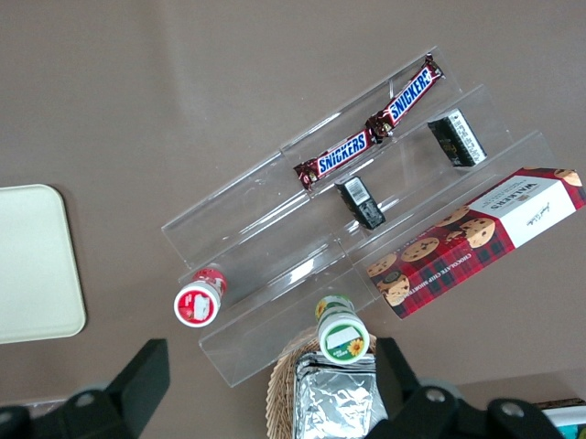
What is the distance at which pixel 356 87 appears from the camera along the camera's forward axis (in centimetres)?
56.8

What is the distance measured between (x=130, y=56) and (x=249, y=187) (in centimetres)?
26.9

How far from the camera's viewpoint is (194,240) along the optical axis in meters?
0.59

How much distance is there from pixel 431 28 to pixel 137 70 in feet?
1.49

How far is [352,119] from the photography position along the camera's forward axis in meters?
0.57

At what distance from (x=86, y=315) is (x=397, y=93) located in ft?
1.99

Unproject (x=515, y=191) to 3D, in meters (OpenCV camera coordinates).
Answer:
(0.243, -0.028, 0.409)

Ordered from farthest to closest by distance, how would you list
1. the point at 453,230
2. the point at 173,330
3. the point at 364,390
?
the point at 173,330, the point at 364,390, the point at 453,230

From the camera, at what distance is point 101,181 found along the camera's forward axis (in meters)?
0.58

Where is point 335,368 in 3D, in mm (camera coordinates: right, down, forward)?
(56, 231, 554)

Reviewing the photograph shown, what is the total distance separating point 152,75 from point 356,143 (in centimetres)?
33.2

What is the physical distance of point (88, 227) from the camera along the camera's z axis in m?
0.59

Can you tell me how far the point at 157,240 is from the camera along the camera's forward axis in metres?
0.59

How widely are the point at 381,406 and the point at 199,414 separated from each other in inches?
12.27

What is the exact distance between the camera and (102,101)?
1.855ft

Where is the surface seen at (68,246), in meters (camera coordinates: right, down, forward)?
(-0.370, 0.048, 0.587)

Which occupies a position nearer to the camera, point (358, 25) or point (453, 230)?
point (453, 230)

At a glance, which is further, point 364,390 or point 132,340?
point 132,340

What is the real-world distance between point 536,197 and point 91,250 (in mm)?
624

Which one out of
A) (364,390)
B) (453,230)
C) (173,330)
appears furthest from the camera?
(173,330)

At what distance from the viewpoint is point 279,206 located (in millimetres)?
583

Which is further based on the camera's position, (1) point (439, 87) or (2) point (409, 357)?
(2) point (409, 357)

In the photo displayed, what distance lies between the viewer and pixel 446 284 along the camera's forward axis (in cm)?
39.1
